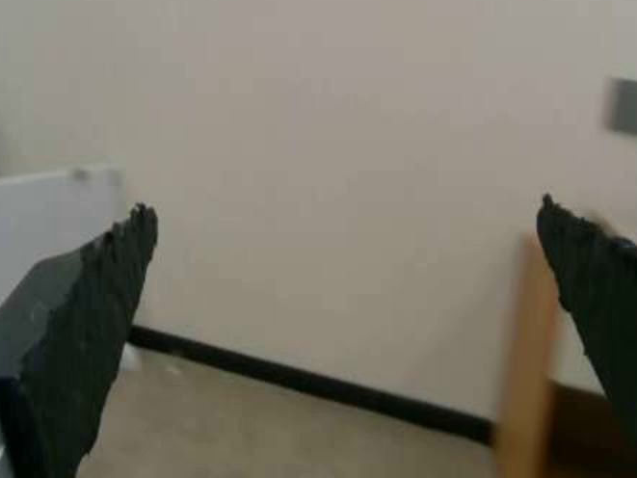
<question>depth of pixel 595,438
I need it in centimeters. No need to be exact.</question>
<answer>110 cm.</answer>
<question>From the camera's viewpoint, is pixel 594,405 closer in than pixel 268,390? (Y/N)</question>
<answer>Y.</answer>
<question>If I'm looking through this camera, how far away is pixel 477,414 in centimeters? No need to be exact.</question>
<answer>126 cm.</answer>
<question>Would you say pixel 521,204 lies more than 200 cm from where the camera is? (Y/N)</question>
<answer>N.</answer>
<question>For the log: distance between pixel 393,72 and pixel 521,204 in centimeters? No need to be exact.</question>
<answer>40 cm.</answer>
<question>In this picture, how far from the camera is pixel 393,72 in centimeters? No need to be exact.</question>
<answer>117 cm.</answer>
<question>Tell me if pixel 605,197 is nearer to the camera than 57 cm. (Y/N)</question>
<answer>N.</answer>
